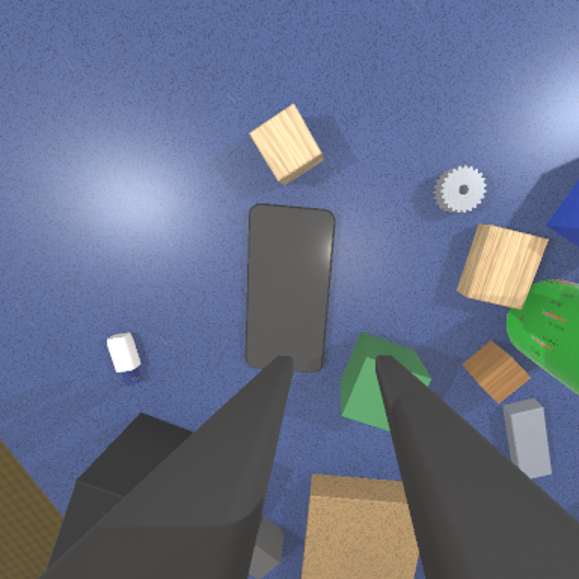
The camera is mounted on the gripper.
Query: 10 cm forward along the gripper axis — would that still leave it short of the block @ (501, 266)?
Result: yes
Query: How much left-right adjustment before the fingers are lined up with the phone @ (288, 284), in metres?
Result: Something like 0.038 m to the left.
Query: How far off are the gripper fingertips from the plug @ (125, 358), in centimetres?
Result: approx 25.2 cm
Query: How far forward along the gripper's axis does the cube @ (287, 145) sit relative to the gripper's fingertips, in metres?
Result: That'd be 0.138 m.
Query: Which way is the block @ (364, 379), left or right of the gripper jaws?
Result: I'm going with right.
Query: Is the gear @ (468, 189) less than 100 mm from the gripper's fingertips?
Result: no
